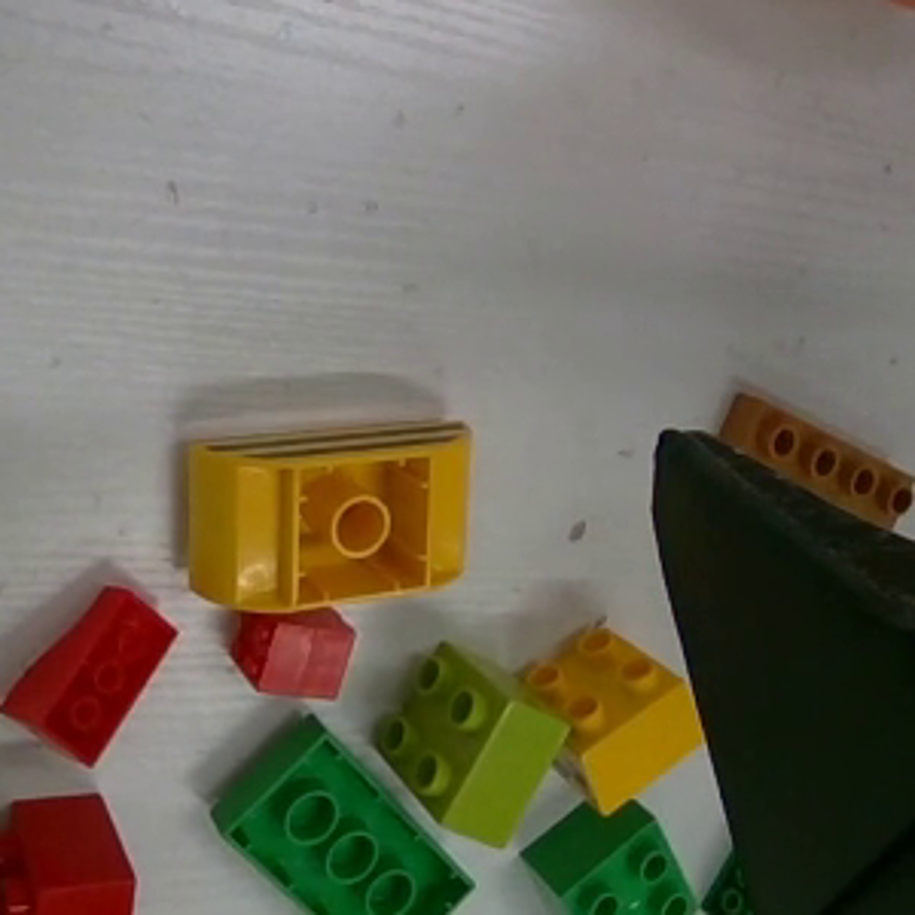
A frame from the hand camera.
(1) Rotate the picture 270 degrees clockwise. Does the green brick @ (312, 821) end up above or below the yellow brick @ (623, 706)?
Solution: below
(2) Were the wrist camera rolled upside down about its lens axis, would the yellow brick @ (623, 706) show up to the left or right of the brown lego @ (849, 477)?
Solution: right
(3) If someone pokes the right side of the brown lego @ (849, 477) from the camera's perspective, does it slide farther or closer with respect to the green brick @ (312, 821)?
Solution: closer
